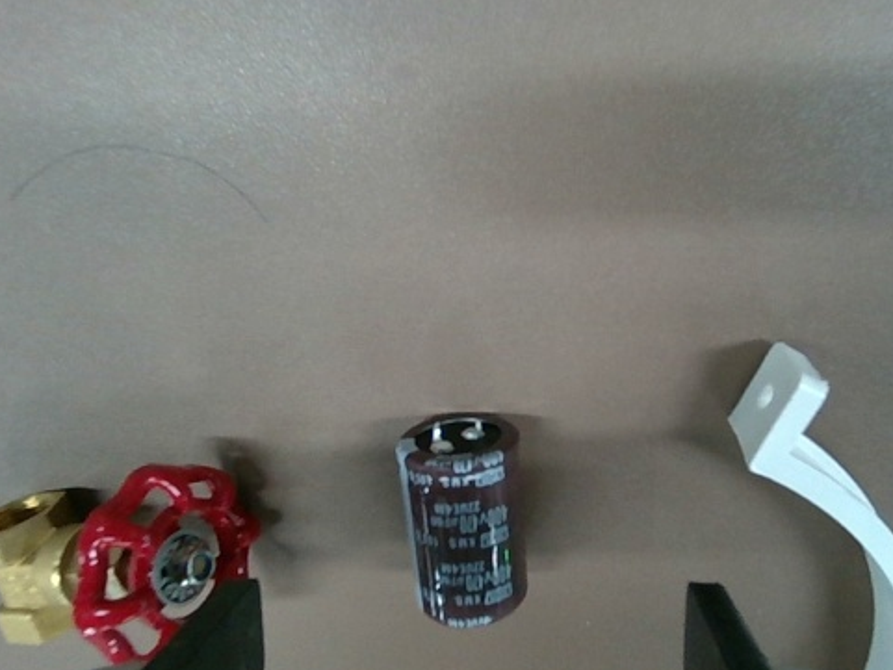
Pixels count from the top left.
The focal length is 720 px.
how far is the dark electrolytic capacitor off the gripper line vertically in the hand cam
Round it.
2 cm up.
Determine whether the red-handled brass valve is positioned to the right of the gripper in the frame. Yes or no?
No.
What is the depth value of the red-handled brass valve? Round it.
Approx. 16 cm.
